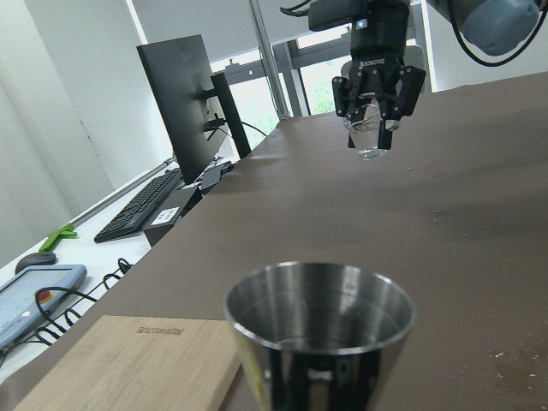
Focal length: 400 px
Along the viewing direction, how far away is the spot at (402,114)?
20.2 inches

Let me know the depth of the spot at (326,14).
20.3 inches

From where the camera sits, does the spot at (145,215) lie nearer than the spot at (177,298)? (Y/N)
N

Where along the depth axis is the spot at (491,83), counting from the camera?
44.4 inches

Depth comparison between the spot at (98,249) and the spot at (44,73): which is farther?
the spot at (44,73)

Tell me how far it is between the spot at (177,298) and the spot at (145,215).
24.9 inches

